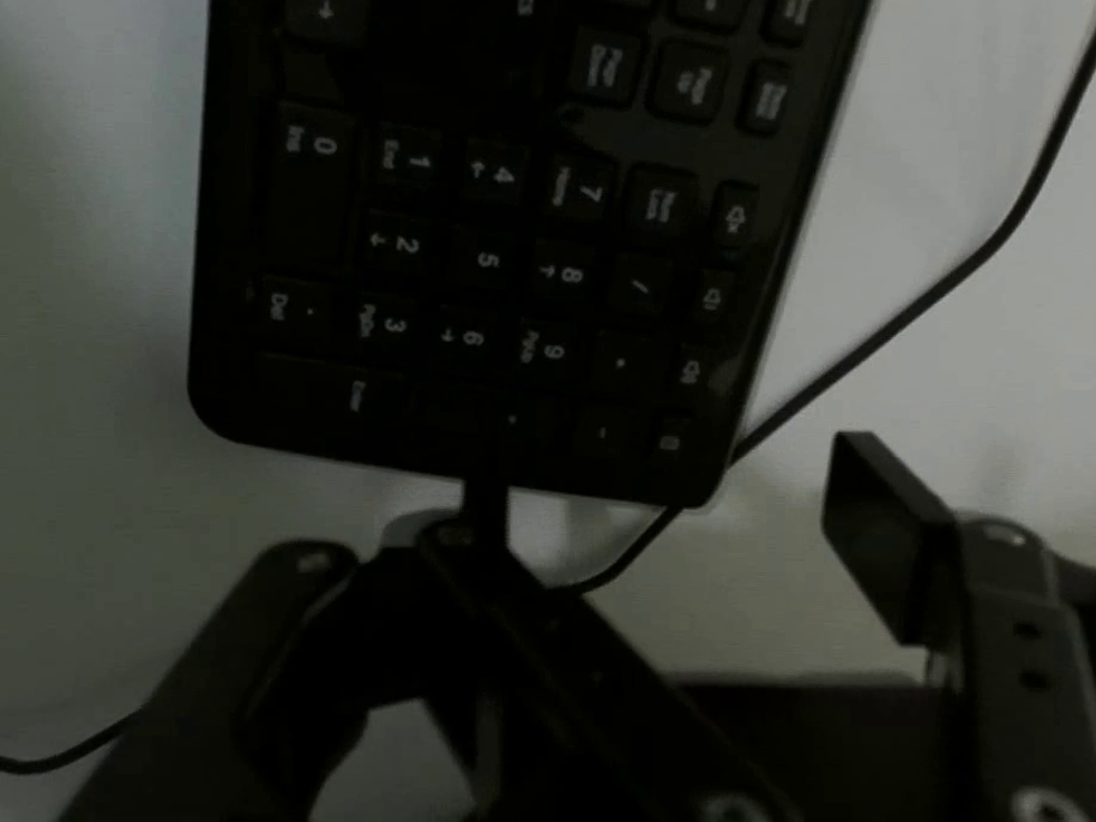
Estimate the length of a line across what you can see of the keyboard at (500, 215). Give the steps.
True size ≈ 13.6 cm
Opposite edges: (200, 197), (797, 233)
Size in the image = sqrt((797 - 200)^2 + (233 - 197)^2) = 598 px
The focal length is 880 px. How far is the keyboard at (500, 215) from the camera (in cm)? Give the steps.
Depth = focal length * true size / size in the image = 880 * 13.6 / 598 = 20.0 cm
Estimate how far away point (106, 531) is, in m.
0.234
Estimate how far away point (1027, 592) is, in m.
0.102
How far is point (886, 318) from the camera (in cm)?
24.2
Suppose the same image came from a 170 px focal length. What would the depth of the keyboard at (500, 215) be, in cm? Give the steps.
Depth = focal length * true size / size in the image = 170 * 13.6 / 598 = 3.9 cm
